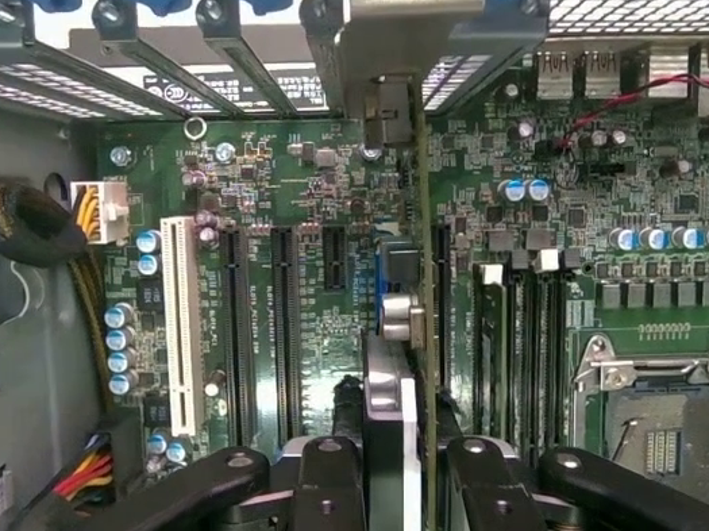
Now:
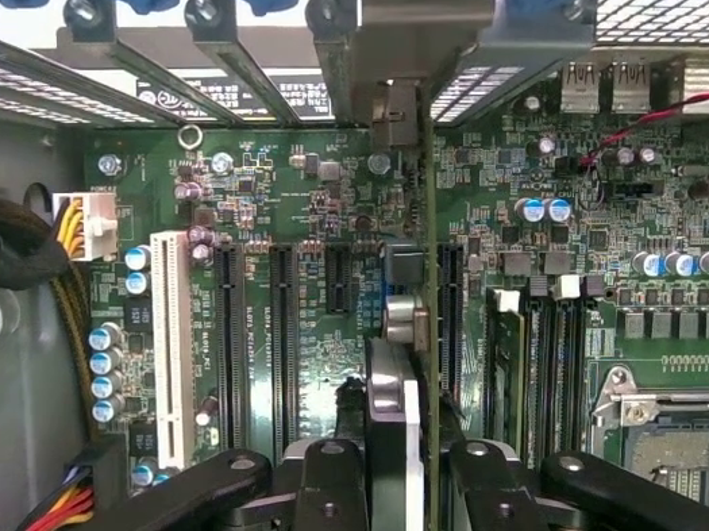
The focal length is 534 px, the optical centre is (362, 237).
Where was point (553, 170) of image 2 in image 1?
[532, 153]
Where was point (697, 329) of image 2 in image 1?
[670, 298]
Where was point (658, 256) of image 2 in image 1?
[632, 231]
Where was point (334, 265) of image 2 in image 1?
[331, 245]
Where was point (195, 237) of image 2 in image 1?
[201, 220]
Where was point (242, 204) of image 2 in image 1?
[244, 190]
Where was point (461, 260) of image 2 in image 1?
[448, 238]
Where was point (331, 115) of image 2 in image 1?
[326, 106]
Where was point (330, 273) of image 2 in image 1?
[327, 253]
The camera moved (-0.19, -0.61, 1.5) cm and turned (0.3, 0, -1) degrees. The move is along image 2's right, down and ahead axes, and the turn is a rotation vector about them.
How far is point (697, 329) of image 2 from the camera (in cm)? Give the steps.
In image 1: (670, 298)
Lens distortion: small
Without the rotation = (670, 298) rotated by (-0.3, 0, 1) degrees = (669, 306)
Disparity in x = 669 − 697 = -28 px
Pixels from centre = 669 − 362 = 307 px
Depth = (focal length × move right − pixels from centre × move ahead) / disparity = (534 × (-0.19) − 307 × 1.5) / (-28) = (-101.46 − 460.5) / (-28) = -561.96 / (-28) = 20.1 cm
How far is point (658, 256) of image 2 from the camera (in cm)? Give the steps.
In image 1: (632, 231)
Lens distortion: small
Without the rotation = (632, 231) rotated by (-0.3, 0, 1) degrees = (632, 239)
Disparity in x = 632 − 658 = -26 px
Pixels from centre = 632 − 362 = 270 px
Depth = (focal length × move right − pixels from centre × move ahead) / disparity = (534 × (-0.19) − 270 × 1.5) / (-26) = (-101.46 − 405) / (-26) = -506.46 / (-26) = 19.5 cm
